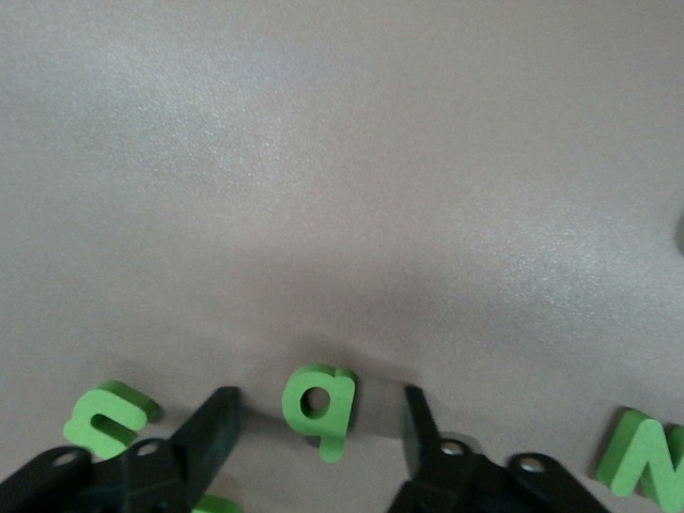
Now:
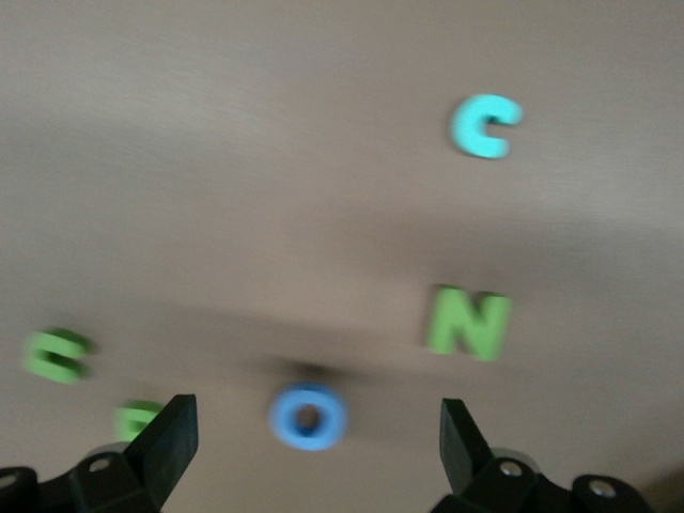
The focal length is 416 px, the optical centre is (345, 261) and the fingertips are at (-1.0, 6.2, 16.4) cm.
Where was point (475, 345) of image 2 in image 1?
[657, 491]
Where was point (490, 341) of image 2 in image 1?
[681, 491]
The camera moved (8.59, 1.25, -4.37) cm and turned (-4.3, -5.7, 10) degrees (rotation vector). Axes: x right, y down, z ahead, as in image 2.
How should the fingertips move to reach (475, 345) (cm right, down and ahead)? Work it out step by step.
In image 1: (657, 491)
Lens distortion: small
With the camera's turn undone = (657, 491) rotated by (4.3, 5.7, -10) degrees = (750, 407)
Parallax in x = 750 − 475 = 275 px
Pixels from centre = 750 − 345 = 405 px
Depth = (focal length × move right − pixels from centre × move ahead) / parallax = (416 × 8.59 − 405 × (-4.37)) / 275 = (3573.44 − (-1769.85)) / 275 = 5343.29 / 275 = 19.4 cm
Right of the camera = (x − centre x) × depth / focal length = (475 − 345) × 19.4 / 416 = 6.1 cm
Down from the camera = (y − centre y) × depth / focal length = (345 − 261) × 19.4 / 416 = 3.9 cm
Offset = (right, down, depth) − fingertips = (6.1, 3.9, 19.4) − (-1.0, 6.2, 16.4) = (7.1, -2.3, 3.0) cm
Between the fingers? no
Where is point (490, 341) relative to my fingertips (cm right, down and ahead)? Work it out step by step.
In image 1: (681, 491)
Lens distortion: small
With the camera's turn undone = (681, 491) rotated by (4.3, 5.7, -10) degrees = (778, 403)
Parallax in x = 778 − 490 = 288 px
Pixels from centre = 778 − 345 = 433 px
Depth = (focal length × move right − pixels from centre × move ahead) / parallax = (416 × 8.59 − 433 × (-4.37)) / 288 = (3573.44 − (-1892.21)) / 288 = 5465.65 / 288 = 19.0 cm
Right of the camera = (x − centre x) × depth / focal length = (490 − 345) × 19.0 / 416 = 6.6 cm
Down from the camera = (y − centre y) × depth / focal length = (341 − 261) × 19.0 / 416 = 3.7 cm
Offset = (right, down, depth) − fingertips = (6.6, 3.7, 19.0) − (-1.0, 6.2, 16.4) = (7.6, -2.5, 2.6) cm
Between the fingers? no
